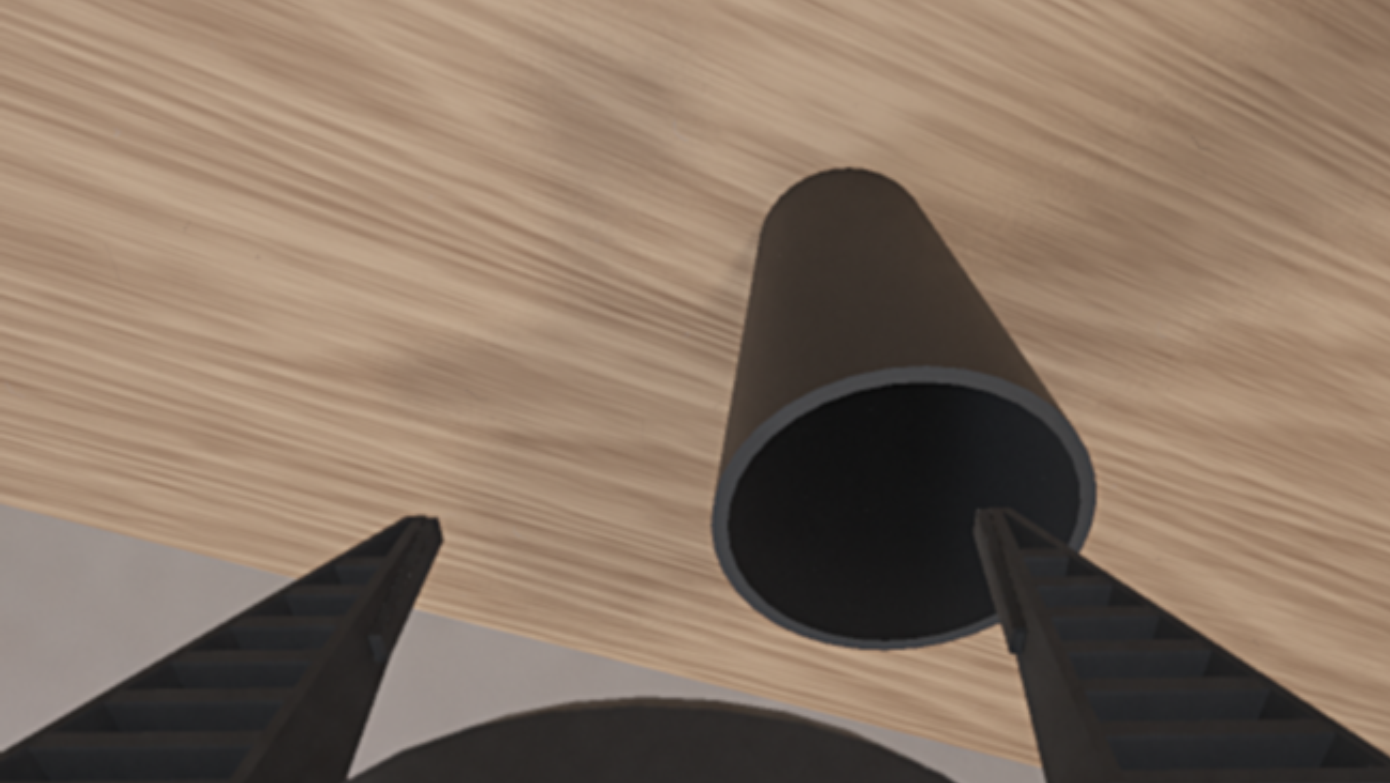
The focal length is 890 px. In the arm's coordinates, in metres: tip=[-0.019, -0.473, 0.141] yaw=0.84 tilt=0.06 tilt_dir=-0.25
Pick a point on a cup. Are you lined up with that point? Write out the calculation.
Cup: at (884, 458)
Where the gripper would land: (723, 163)
Gap right in the picture ≈ 0.038 m
Gap up in the picture ≈ -0.053 m
Picture right, in the arm's axes = (cos(yaw), sin(yaw)) = (cos(0.84), sin(0.84)) = (0.667, 0.745)
Picture up, in the arm's axes = (-sin(yaw), cos(yaw)) = (-0.745, 0.667)
Move = gap right × picture right + gap up × picture up = 0.038 × (0.667, 0.745) + (-0.053) × (-0.745, 0.667) = (0.065, -0.007) m
Target = tip + move = (-0.019, -0.473) + (0.065, -0.007) = (0.046, -0.480) m
Length of the move = √(0.065² + (-0.007)²) = 0.065 m
Lined up (within 0.02 m)? 0.065 ≥ 0.02, so no
